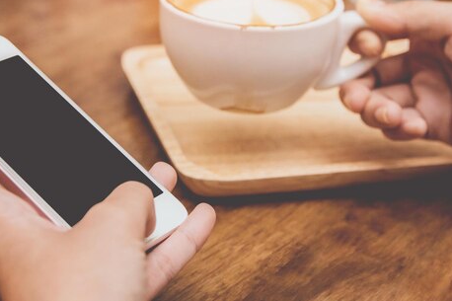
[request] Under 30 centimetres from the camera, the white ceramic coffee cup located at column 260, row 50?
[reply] no
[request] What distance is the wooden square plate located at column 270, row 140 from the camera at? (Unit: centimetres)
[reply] ~57.3 centimetres
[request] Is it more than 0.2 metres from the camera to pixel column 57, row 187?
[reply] yes
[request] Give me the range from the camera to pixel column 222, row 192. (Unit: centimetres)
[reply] ~52.8 centimetres
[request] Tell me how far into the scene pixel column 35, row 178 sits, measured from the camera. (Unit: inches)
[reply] ~18.5 inches
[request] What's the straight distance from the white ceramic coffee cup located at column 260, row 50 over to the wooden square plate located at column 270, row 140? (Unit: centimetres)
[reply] ~7.7 centimetres
